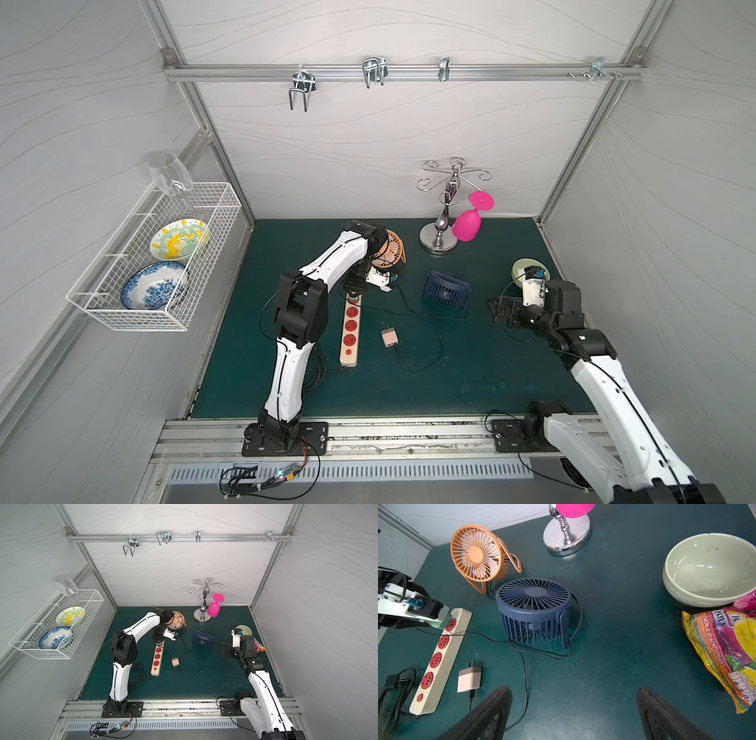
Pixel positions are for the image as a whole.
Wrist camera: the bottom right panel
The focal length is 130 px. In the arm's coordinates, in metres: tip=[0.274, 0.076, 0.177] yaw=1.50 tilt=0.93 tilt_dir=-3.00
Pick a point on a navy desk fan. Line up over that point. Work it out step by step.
Navy desk fan: at (533, 610)
Spot straight below the gripper: (597, 689)
Error right in the picture ≈ -0.073 m
Error up in the picture ≈ 0.099 m
Picture right, in the arm's axes = (cos(yaw), sin(yaw)) = (cos(1.50), sin(1.50)) = (0.071, 0.997)
Picture up, in the arm's axes = (-sin(yaw), cos(yaw)) = (-0.997, 0.071)
Move = error right · picture right + error up · picture up = -0.073 · (0.071, 0.997) + 0.099 · (-0.997, 0.071) = (-0.104, -0.066) m
New position = tip + move = (0.274, 0.076) + (-0.104, -0.066) = (0.170, 0.010) m
Distance to move = √((-0.104)² + (-0.066)²) = 0.123 m
Lined up already (within 0.02 m)? 0.123 ≥ 0.02, so no
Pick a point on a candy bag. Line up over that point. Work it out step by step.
Candy bag: at (726, 646)
Spot straight below the gripper: (597, 689)
Error right in the picture ≈ 0.173 m
Error up in the picture ≈ 0.048 m
Picture right, in the arm's axes = (cos(yaw), sin(yaw)) = (cos(1.50), sin(1.50)) = (0.071, 0.997)
Picture up, in the arm's axes = (-sin(yaw), cos(yaw)) = (-0.997, 0.071)
Move = error right · picture right + error up · picture up = 0.173 · (0.071, 0.997) + 0.048 · (-0.997, 0.071) = (-0.036, 0.176) m
New position = tip + move = (0.274, 0.076) + (-0.036, 0.176) = (0.238, 0.252) m
Distance to move = √((-0.036)² + 0.176²) = 0.180 m
Lined up already (within 0.02 m)? 0.180 ≥ 0.02, so no
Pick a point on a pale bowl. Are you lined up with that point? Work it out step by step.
Pale bowl: at (706, 571)
Spot straight below the gripper: (597, 689)
Error right in the picture ≈ 0.212 m
Error up in the picture ≈ 0.182 m
Picture right, in the arm's axes = (cos(yaw), sin(yaw)) = (cos(1.50), sin(1.50)) = (0.071, 0.997)
Picture up, in the arm's axes = (-sin(yaw), cos(yaw)) = (-0.997, 0.071)
Move = error right · picture right + error up · picture up = 0.212 · (0.071, 0.997) + 0.182 · (-0.997, 0.071) = (-0.166, 0.224) m
New position = tip + move = (0.274, 0.076) + (-0.166, 0.224) = (0.108, 0.300) m
Distance to move = √((-0.166)² + 0.224²) = 0.279 m
Lined up (within 0.02 m)? 0.279 ≥ 0.02, so no
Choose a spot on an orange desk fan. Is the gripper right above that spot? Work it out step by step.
Orange desk fan: at (475, 554)
Spot straight below the gripper: (597, 689)
Error right in the picture ≈ -0.278 m
Error up in the picture ≈ 0.288 m
Picture right, in the arm's axes = (cos(yaw), sin(yaw)) = (cos(1.50), sin(1.50)) = (0.071, 0.997)
Picture up, in the arm's axes = (-sin(yaw), cos(yaw)) = (-0.997, 0.071)
Move = error right · picture right + error up · picture up = -0.278 · (0.071, 0.997) + 0.288 · (-0.997, 0.071) = (-0.307, -0.257) m
New position = tip + move = (0.274, 0.076) + (-0.307, -0.257) = (-0.033, -0.181) m
Distance to move = √((-0.307)² + (-0.257)²) = 0.400 m
Lined up (within 0.02 m)? 0.400 ≥ 0.02, so no
